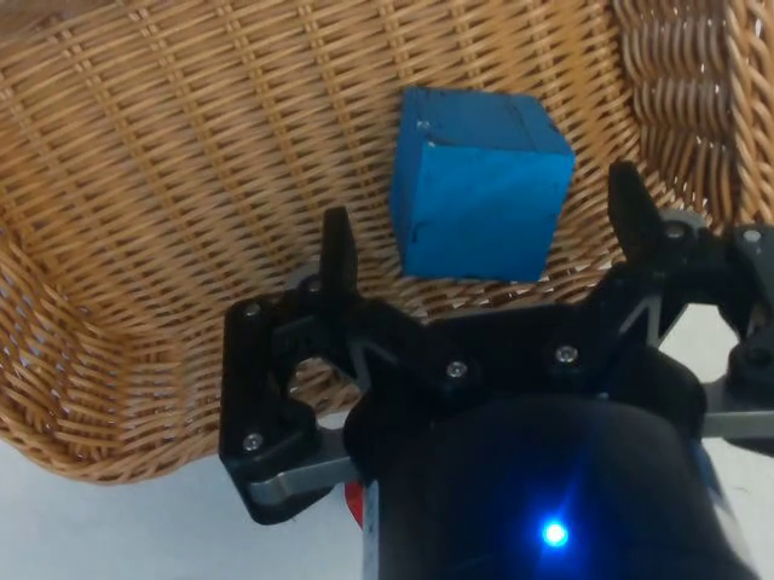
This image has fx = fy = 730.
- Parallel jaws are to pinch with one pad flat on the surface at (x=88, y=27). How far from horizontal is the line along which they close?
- approx. 88°
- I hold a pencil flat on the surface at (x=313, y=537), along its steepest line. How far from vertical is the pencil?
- approx. 90°
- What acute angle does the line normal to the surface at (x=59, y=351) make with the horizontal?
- approx. 22°
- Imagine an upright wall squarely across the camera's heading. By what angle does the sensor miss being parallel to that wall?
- approx. 57°
